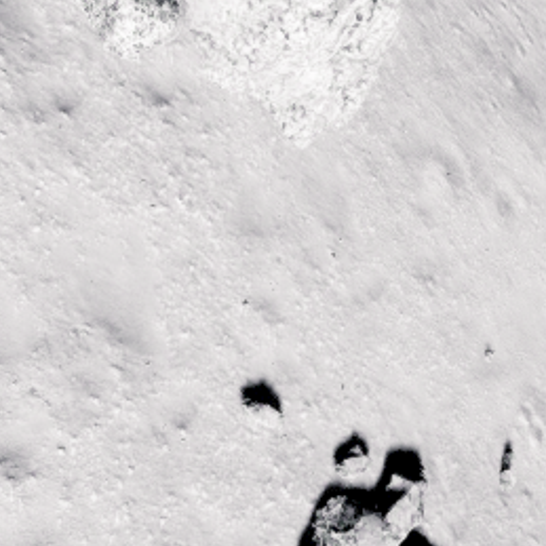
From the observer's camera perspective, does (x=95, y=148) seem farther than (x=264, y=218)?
No

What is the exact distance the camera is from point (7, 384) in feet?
22.6

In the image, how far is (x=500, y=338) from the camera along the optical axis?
13.6 metres

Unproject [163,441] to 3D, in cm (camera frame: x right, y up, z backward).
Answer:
(-138, -207, -816)

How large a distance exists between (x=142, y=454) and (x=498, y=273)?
8471mm

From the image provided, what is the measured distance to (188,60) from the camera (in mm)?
9467

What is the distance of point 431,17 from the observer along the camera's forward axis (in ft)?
44.9

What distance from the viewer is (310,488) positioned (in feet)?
32.0

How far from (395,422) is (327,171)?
4.10 metres

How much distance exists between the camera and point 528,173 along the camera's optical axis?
15097mm

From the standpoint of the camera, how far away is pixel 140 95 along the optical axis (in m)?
8.76

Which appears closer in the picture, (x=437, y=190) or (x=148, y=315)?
(x=148, y=315)

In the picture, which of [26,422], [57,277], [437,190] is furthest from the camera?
[437,190]

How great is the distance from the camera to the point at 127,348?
801cm

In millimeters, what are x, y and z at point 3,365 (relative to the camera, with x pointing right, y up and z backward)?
(-2931, -1009, -6878)

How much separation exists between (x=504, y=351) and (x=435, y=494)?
10.9ft

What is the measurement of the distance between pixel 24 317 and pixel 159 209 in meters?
2.38

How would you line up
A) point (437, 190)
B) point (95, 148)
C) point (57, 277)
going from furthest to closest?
point (437, 190), point (95, 148), point (57, 277)

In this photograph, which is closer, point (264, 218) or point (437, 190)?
point (264, 218)

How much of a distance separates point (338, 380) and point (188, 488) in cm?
312

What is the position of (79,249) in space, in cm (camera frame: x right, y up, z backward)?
(-233, 28, -775)

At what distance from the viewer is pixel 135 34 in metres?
8.36

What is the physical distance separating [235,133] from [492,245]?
627 cm
